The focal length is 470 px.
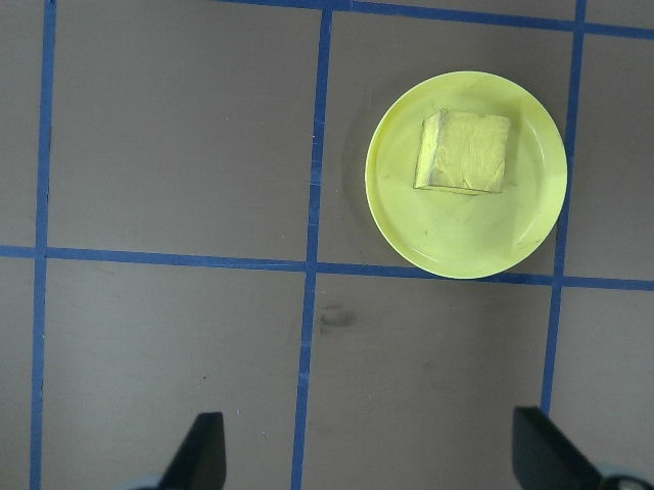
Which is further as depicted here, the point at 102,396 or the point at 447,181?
the point at 102,396

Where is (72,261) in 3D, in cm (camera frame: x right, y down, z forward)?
(-23.5, 1.6, 42.9)

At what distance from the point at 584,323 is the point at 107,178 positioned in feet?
1.544

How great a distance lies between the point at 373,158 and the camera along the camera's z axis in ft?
1.403

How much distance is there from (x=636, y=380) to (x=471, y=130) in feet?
1.020

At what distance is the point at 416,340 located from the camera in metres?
0.453

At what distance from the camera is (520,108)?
43.3 centimetres

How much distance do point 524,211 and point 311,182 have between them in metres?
0.204

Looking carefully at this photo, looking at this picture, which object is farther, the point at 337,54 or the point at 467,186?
the point at 337,54

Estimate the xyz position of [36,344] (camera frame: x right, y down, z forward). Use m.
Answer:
(-0.271, 0.092, 0.432)

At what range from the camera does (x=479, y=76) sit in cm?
42.2

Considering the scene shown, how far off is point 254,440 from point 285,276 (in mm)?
161

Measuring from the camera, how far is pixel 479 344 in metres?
0.457

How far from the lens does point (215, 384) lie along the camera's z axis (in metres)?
0.445

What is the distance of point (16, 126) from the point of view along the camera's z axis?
41.7cm

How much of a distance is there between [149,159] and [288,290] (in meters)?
0.173

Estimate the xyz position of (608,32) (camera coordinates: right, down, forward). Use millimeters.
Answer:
(261, -200, 443)

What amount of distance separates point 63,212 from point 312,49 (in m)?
0.268

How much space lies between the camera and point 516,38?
43.8 cm

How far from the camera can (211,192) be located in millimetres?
432

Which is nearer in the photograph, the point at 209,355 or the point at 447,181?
the point at 447,181
